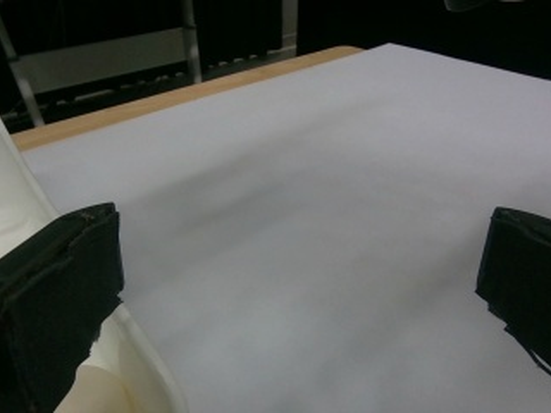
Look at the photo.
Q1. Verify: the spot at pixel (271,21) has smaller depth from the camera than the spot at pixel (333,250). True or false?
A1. false

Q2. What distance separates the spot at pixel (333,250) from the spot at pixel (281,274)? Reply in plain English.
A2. In the real scene, the spot at pixel (333,250) and the spot at pixel (281,274) are separated by 42 millimetres, point to point.

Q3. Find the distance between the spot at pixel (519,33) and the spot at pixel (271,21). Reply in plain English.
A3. In the real scene, the spot at pixel (519,33) and the spot at pixel (271,21) are separated by 1951 millimetres, point to point.

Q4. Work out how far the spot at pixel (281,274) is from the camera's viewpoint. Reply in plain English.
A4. The camera sees the spot at pixel (281,274) at a depth of 238 millimetres.

